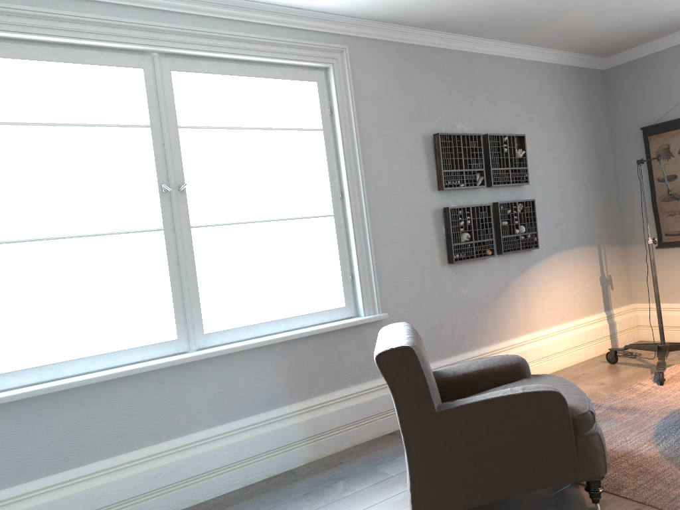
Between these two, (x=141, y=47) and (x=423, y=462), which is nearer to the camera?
(x=423, y=462)

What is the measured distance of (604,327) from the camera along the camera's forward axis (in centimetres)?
536

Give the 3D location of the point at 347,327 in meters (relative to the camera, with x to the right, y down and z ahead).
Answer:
(0.05, 0.48, 3.69)

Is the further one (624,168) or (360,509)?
(624,168)

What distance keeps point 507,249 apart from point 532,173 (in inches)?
31.1

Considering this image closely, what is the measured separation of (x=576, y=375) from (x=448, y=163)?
2.00 m

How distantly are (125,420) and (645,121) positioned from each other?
5.09 meters

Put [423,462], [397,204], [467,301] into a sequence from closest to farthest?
[423,462] → [397,204] → [467,301]

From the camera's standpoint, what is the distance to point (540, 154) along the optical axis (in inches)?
200

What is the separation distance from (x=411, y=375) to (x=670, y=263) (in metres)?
4.06

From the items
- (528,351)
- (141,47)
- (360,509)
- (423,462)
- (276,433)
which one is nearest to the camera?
(423,462)

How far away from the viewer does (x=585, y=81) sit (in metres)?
5.55

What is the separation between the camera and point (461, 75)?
456 cm

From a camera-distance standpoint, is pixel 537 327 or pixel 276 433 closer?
pixel 276 433

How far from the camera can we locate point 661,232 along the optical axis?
544 cm

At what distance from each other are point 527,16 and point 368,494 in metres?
3.43

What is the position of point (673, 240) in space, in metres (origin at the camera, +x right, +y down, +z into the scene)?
(3.03, -0.09, 5.35)

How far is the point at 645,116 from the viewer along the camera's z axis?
5.48m

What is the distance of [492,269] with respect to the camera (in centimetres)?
461

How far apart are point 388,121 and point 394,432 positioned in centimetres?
211

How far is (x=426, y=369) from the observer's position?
251cm

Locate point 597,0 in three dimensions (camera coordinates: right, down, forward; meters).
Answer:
(1.81, -1.76, 4.14)

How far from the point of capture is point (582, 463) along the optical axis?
240 centimetres
